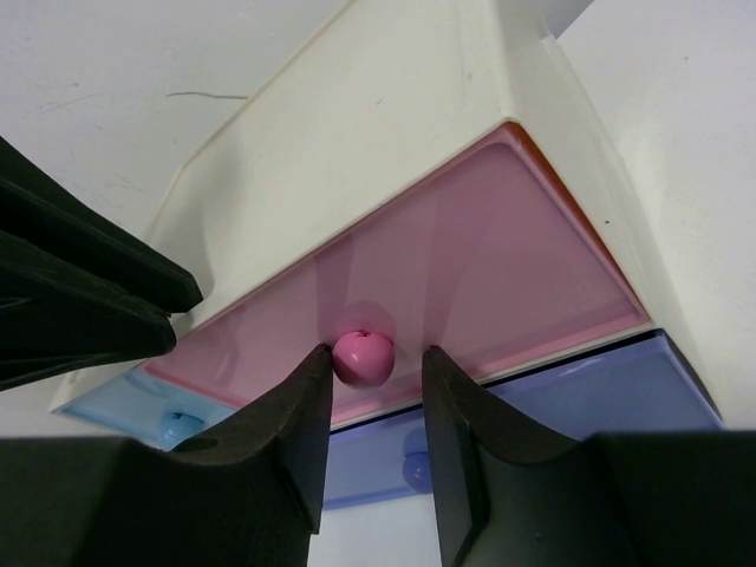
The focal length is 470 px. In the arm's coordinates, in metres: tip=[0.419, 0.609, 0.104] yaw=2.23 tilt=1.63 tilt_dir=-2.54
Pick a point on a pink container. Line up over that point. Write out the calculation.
Pink container: pixel (484, 265)
Where the gripper would land: (377, 356)
Gap right in the picture ~ 0.049 m
Gap up in the picture ~ -0.009 m (as if seen from straight overhead; perspective puts the point's pixel above the landing spot)
Picture right, in the arm's axes = (cos(yaw), sin(yaw)) = (cos(2.23), sin(2.23)) = (-0.612, 0.790)
Picture up, in the arm's axes = (-sin(yaw), cos(yaw)) = (-0.790, -0.612)
Move = gap right * picture right + gap up * picture up = 0.049 * (-0.612, 0.790) + (-0.009) * (-0.790, -0.612) = (-0.023, 0.044) m
Target = tip + move = (0.419, 0.609) + (-0.023, 0.044) = (0.396, 0.653) m
Distance to move = sqrt((-0.023)**2 + 0.044**2) = 0.050 m
Already lined up (within 0.02 m)? 0.050 >= 0.02, so no
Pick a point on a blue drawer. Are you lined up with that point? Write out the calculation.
Blue drawer: pixel (636, 386)
Where the gripper would land: (377, 356)
Gap right in the picture ~ 0.060 m
Gap up in the picture ~ -0.015 m
Picture right, in the arm's axes = (cos(yaw), sin(yaw)) = (cos(2.23), sin(2.23)) = (-0.612, 0.790)
Picture up, in the arm's axes = (-sin(yaw), cos(yaw)) = (-0.790, -0.612)
Move = gap right * picture right + gap up * picture up = 0.060 * (-0.612, 0.790) + (-0.015) * (-0.790, -0.612) = (-0.025, 0.057) m
Target = tip + move = (0.419, 0.609) + (-0.025, 0.057) = (0.394, 0.666) m
Distance to move = sqrt((-0.025)**2 + 0.057**2) = 0.062 m
Lined up (within 0.02 m)? 0.062 >= 0.02, so no
